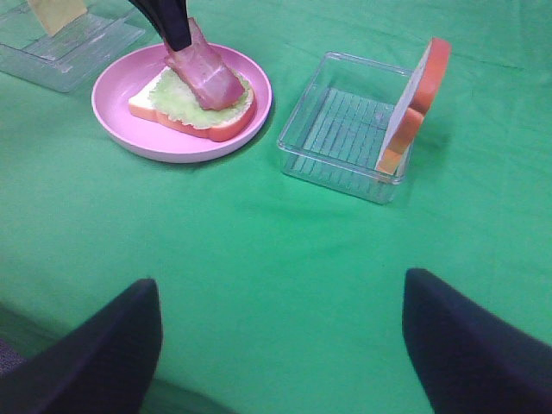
Determine whether the slice at column 167, row 103 lies to the right or left of the gripper in image coordinates.
Answer: left
Tell me: left or right, which way does the plate at column 150, row 140 have to move in this photo to be in line with the gripper?
Answer: right
